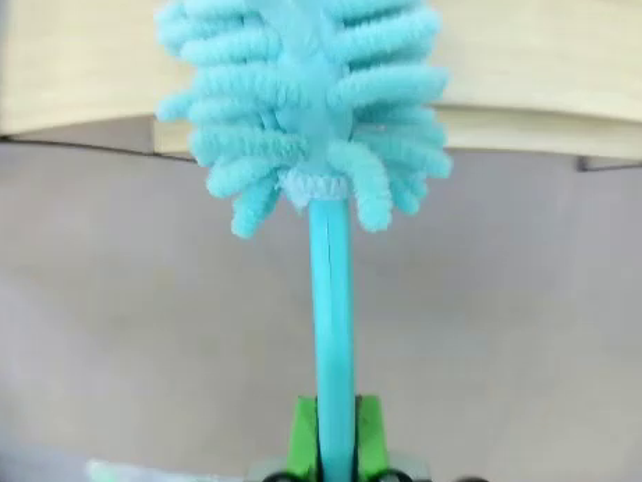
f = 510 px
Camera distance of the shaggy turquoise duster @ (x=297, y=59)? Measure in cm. 11.3 centimeters from the camera.
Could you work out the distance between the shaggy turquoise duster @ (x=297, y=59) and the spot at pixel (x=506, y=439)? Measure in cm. 53.2 centimeters or so.
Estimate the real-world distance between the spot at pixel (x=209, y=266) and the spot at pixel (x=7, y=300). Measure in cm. My estimate is 34.9 centimeters.
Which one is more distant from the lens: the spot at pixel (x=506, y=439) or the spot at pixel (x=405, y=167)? The spot at pixel (x=506, y=439) is farther.
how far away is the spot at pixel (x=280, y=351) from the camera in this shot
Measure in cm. The spot at pixel (x=280, y=351) sits about 56.7 centimeters away.
